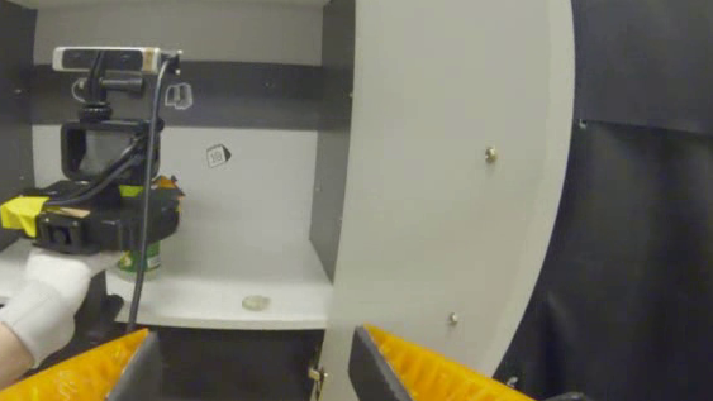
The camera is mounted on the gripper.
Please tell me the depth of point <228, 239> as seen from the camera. 64.8 cm
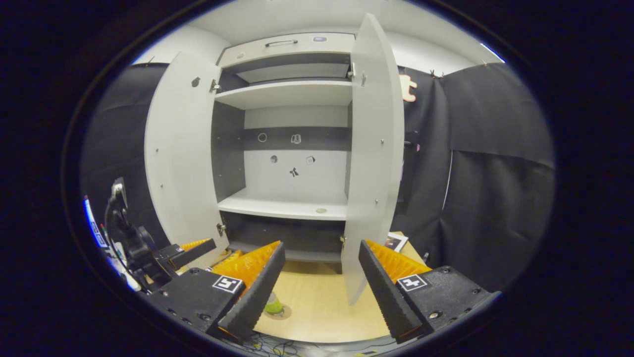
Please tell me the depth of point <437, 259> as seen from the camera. 88.2 cm
